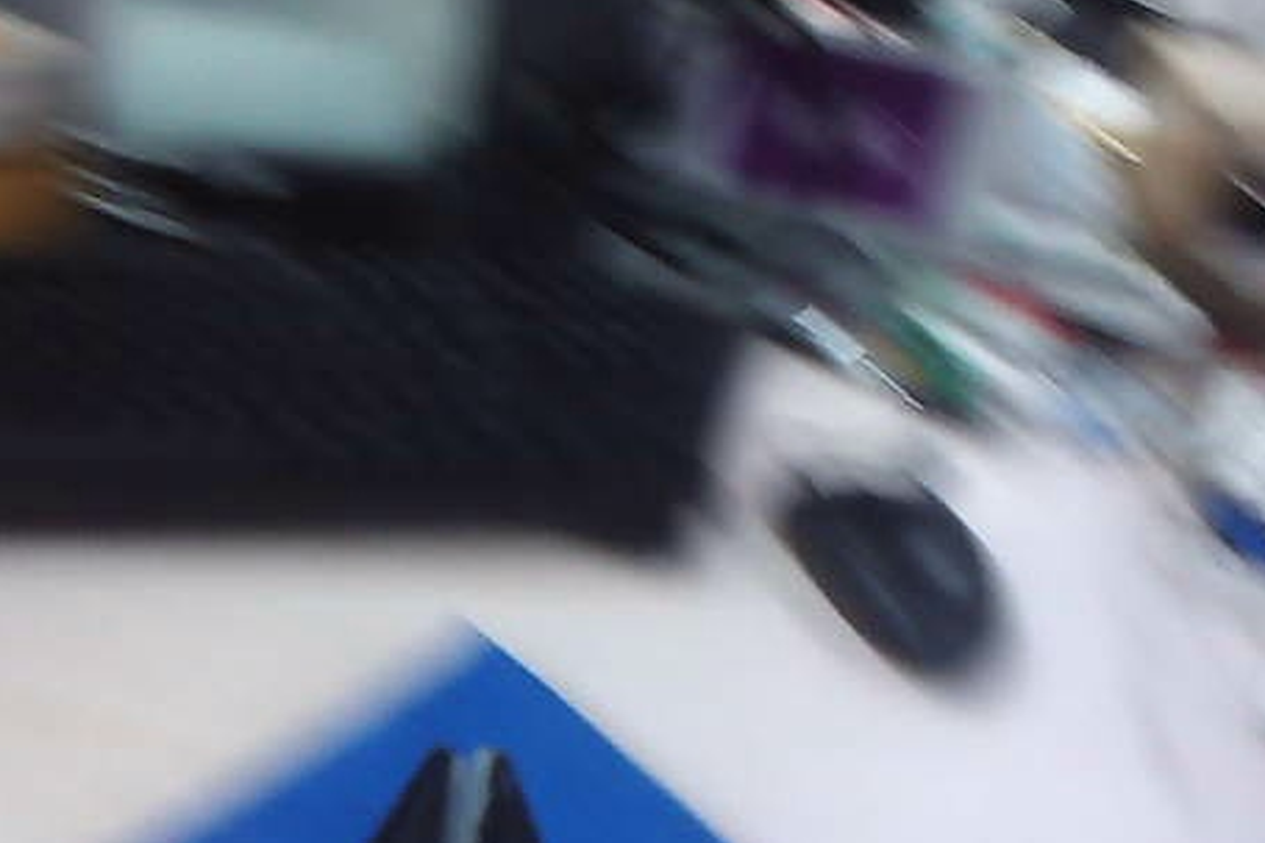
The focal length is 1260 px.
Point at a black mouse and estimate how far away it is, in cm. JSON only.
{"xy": [896, 563], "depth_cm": 45.7}
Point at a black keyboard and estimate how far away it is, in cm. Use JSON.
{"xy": [126, 382], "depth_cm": 46.5}
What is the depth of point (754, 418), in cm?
59.5
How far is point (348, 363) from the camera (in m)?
0.493
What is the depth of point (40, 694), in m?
0.386
